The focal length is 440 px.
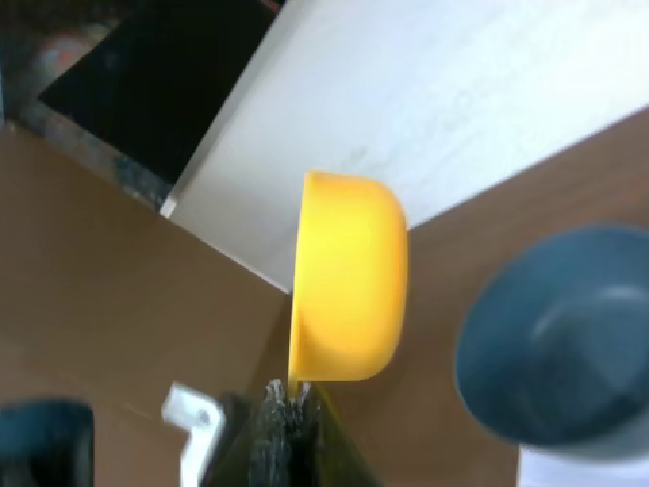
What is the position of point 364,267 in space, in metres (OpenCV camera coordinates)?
(0.008, 0.005, 0.094)

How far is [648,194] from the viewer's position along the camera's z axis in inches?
17.15

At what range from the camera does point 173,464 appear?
33.65 inches

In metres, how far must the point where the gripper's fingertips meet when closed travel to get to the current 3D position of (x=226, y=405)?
0.176

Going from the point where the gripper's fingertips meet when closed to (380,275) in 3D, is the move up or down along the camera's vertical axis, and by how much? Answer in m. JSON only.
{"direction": "up", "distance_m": 0.028}

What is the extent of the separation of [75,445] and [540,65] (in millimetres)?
562

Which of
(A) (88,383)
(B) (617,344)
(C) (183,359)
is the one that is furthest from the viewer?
(C) (183,359)

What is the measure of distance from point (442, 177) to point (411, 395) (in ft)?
1.080

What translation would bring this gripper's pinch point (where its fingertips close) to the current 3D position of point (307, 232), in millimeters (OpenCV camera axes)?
(2, -37, 0)

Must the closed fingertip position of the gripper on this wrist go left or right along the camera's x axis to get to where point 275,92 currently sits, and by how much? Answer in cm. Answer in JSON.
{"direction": "left", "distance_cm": 7.0}

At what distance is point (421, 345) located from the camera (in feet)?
1.895

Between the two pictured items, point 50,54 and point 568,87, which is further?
point 50,54

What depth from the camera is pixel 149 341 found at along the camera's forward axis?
3.009 ft

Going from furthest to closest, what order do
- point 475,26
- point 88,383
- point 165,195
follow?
point 165,195
point 88,383
point 475,26

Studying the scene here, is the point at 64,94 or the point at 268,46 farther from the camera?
the point at 64,94

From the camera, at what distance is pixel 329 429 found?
0.070 meters

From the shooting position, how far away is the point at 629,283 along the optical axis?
331 millimetres

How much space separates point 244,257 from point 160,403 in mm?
382

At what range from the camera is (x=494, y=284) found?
14.96 inches

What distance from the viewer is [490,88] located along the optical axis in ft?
1.802

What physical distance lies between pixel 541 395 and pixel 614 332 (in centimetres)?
7.2

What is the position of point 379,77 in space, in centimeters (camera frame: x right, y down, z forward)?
(7.2, -22.0, 58.7)

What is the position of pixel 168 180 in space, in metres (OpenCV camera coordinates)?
(-0.388, -0.156, 1.069)

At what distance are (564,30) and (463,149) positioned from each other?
19.1 cm

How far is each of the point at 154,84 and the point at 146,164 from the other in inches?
9.89

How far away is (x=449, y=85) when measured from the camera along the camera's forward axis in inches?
22.17

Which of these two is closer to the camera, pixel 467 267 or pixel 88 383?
pixel 467 267
